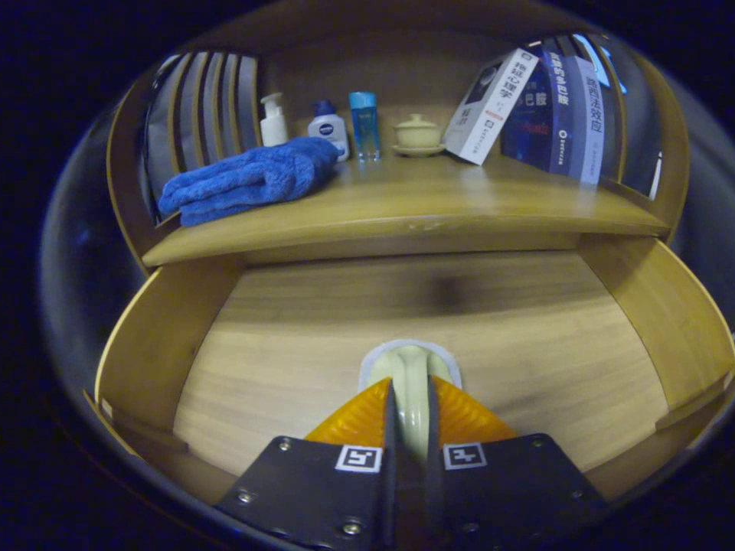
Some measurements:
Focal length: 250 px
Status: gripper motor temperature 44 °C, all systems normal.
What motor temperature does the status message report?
44 °C
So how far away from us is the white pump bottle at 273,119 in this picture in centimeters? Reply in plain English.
That's 31.6 cm.
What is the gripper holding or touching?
a pale cream-green handled object
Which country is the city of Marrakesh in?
Marrakesh is in Morocco.
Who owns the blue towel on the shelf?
The photo doesn't show who owns the towel, so I can't tell.
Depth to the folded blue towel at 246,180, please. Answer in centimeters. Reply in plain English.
Depth: 18.1 cm.
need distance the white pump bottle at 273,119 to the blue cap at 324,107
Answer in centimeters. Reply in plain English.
It comes to 8.7 cm.
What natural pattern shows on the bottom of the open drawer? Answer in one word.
woodgrain
